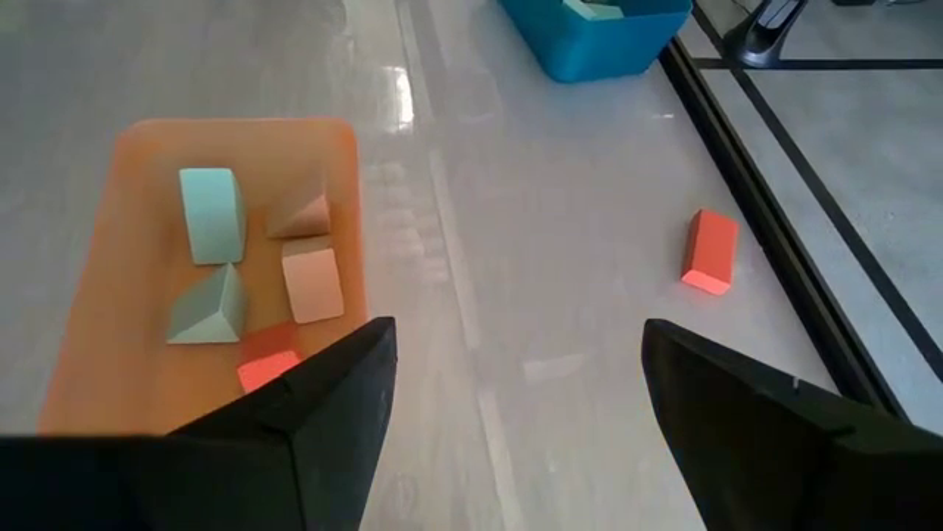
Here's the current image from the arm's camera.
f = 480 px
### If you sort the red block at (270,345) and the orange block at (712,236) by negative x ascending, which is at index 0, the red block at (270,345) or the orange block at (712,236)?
the orange block

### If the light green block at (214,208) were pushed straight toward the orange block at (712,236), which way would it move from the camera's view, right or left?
right

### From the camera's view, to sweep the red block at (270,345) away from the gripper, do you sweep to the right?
no

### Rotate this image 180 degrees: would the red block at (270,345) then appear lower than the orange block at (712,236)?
no

